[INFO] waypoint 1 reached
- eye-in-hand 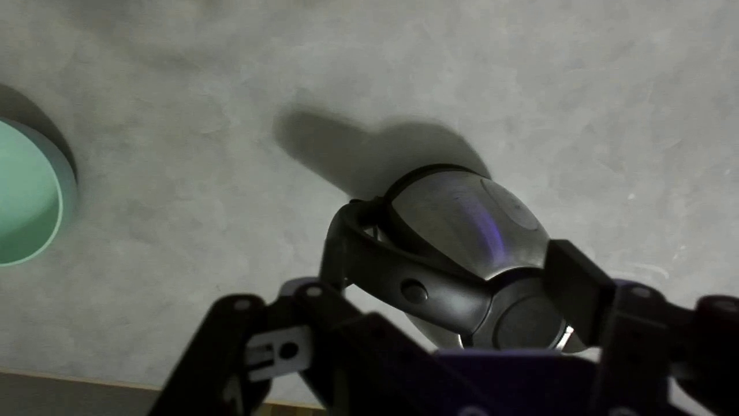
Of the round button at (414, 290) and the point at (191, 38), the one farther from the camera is the point at (191, 38).
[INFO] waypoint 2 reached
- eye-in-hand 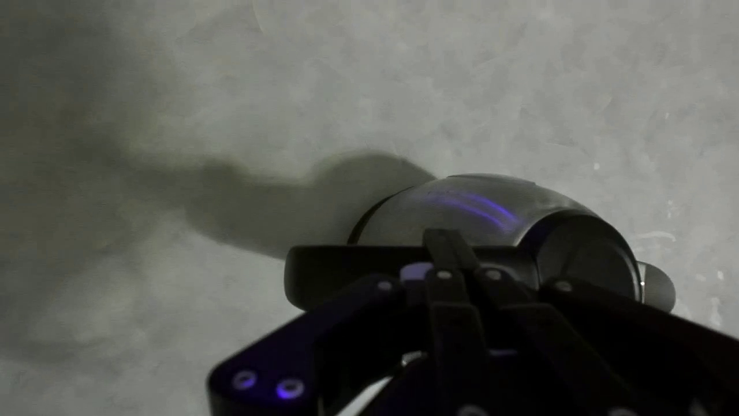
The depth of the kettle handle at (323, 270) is 20.1 cm.
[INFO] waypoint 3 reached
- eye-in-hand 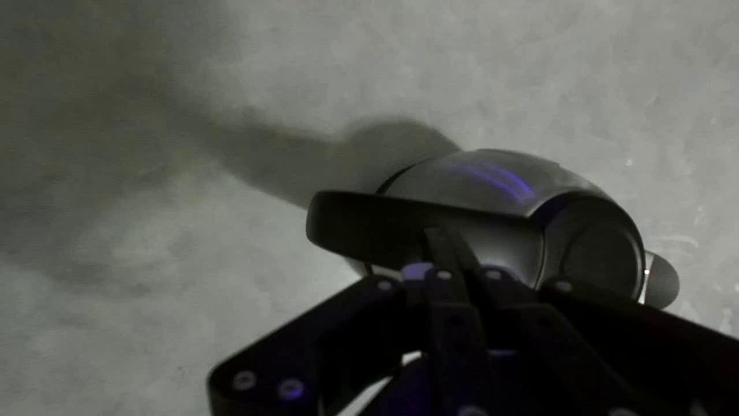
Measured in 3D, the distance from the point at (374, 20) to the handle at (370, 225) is 29.7 cm.
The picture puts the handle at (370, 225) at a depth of 20.7 cm.
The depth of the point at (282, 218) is 40.9 cm.
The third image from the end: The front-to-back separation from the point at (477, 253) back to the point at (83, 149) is 14.5 cm.
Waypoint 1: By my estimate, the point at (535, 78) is 47.9 cm from the camera.
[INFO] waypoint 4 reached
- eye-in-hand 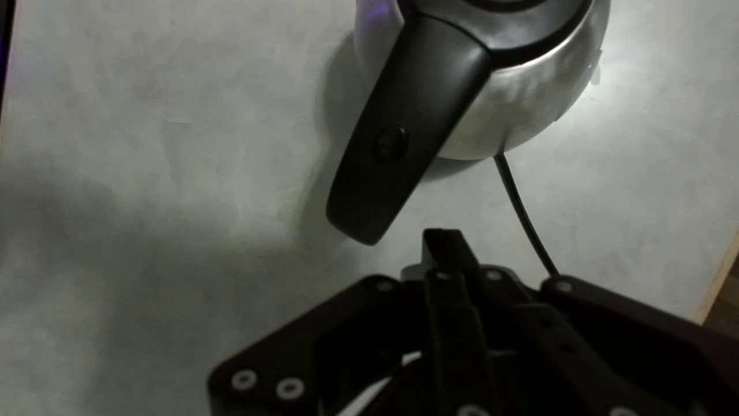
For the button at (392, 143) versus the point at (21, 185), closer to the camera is the button at (392, 143).
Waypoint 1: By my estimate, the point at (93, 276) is 50.0 cm from the camera.
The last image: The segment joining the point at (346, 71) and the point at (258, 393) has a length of 36.3 cm.
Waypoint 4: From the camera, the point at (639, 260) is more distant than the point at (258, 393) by 31.1 cm.
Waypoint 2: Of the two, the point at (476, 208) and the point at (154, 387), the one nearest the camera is the point at (476, 208).
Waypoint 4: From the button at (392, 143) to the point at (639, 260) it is 33.0 cm.
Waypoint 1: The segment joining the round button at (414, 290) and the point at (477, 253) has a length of 6.3 cm.
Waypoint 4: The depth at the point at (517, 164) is 39.5 cm.
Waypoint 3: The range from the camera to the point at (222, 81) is 40.1 cm.
